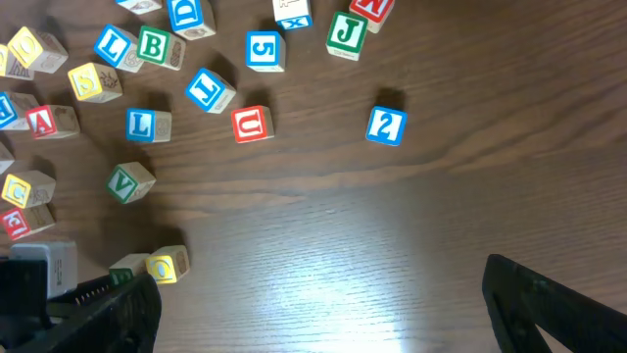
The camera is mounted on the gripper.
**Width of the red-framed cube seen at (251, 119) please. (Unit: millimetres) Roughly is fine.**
35 millimetres

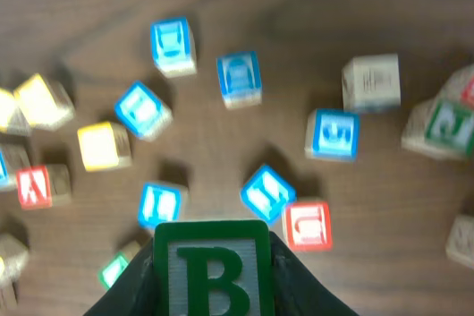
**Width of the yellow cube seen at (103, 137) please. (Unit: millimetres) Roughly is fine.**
39 millimetres

